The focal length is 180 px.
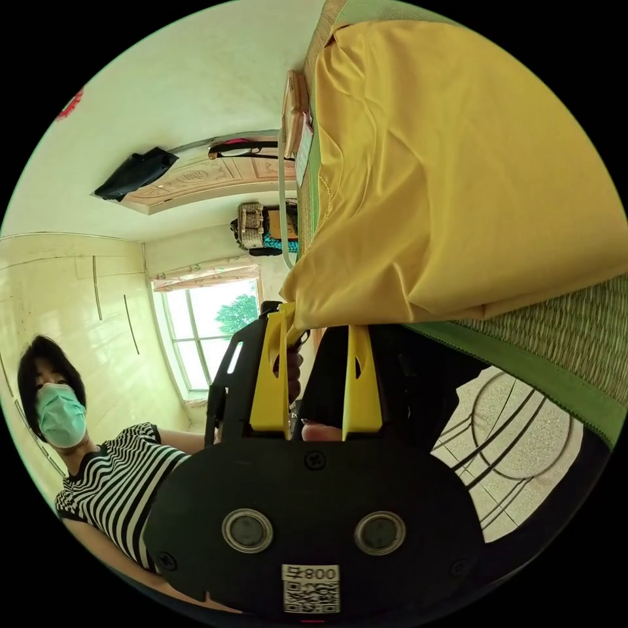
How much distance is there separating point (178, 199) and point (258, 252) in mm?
1169

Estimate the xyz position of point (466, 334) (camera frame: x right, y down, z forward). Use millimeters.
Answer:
(86, 9, 85)

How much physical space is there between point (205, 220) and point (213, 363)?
7.925 ft

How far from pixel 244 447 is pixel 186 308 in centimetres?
341.0

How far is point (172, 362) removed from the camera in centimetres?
274.0

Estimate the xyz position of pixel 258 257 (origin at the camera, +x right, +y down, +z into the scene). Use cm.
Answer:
(-82.0, -86.6, 240.5)

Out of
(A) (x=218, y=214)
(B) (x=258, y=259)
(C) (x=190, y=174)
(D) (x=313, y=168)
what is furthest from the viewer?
(B) (x=258, y=259)

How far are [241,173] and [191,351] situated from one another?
9.927ft

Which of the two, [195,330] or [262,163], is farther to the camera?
[195,330]

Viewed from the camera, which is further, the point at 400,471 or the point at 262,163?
the point at 262,163

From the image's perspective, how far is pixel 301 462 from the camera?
4.4 centimetres

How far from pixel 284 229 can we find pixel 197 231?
2.29 metres

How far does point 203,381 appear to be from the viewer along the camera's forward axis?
3135 millimetres

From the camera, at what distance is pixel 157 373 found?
2.37 metres

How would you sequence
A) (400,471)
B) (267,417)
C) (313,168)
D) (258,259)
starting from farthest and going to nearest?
(258,259) > (313,168) > (267,417) > (400,471)

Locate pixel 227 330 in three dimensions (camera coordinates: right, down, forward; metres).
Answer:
(-1.486, 0.170, 2.844)

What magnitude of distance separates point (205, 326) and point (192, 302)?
458 millimetres

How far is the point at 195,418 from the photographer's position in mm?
2938

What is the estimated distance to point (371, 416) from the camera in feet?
0.20

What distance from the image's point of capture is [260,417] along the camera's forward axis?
0.06 meters

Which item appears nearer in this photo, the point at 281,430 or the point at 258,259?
the point at 281,430

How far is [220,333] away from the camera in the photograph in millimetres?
2855

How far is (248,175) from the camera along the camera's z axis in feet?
4.07
